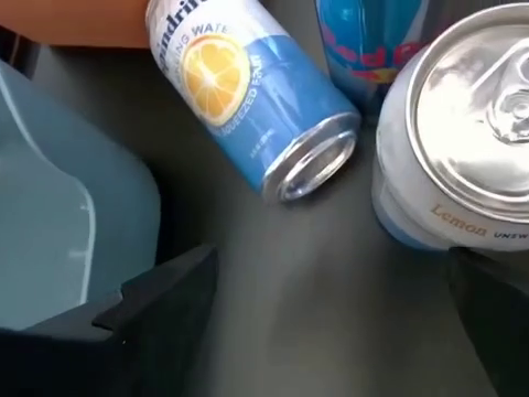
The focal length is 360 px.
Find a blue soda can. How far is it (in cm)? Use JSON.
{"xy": [280, 119], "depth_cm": 15.6}
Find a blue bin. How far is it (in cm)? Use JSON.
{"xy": [52, 196], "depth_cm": 23.9}
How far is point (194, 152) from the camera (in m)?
0.23
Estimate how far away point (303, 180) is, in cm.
18.4
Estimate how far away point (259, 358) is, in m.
0.21
